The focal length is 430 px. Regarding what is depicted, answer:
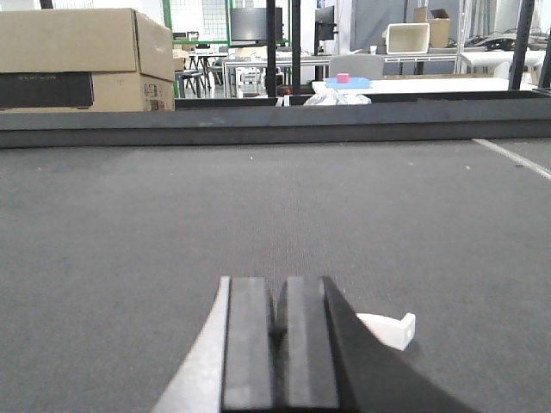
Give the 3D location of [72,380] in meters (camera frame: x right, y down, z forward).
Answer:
(-0.155, 0.144, 0.329)

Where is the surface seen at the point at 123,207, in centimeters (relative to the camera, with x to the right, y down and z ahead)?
(-23.3, 2.4, 65.9)

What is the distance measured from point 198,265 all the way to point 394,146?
1.944ft

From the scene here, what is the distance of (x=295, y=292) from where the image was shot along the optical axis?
105 mm

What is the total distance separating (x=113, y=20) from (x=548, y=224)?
90.3 centimetres

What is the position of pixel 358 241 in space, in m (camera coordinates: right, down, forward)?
(0.102, 0.060, 0.522)

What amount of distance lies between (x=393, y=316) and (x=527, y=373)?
0.11 m

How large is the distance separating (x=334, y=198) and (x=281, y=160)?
230 mm

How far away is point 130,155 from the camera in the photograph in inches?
37.04

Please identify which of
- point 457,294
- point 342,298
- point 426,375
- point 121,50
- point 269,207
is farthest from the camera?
point 121,50

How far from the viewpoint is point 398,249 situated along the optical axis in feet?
1.63

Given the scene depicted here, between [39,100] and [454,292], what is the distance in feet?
3.24

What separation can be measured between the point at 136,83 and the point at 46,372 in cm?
77.0

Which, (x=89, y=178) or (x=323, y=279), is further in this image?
(x=89, y=178)

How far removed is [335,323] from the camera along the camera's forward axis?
9.3 centimetres

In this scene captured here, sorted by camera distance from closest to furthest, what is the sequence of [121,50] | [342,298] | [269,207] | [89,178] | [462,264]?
[342,298]
[462,264]
[269,207]
[89,178]
[121,50]

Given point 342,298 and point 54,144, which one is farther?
point 54,144

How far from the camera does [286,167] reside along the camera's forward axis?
82.1 centimetres

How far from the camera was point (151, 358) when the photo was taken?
34.7 centimetres

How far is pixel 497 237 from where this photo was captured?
0.51 metres

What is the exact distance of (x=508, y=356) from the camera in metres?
0.33

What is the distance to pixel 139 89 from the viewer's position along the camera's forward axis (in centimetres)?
98.9
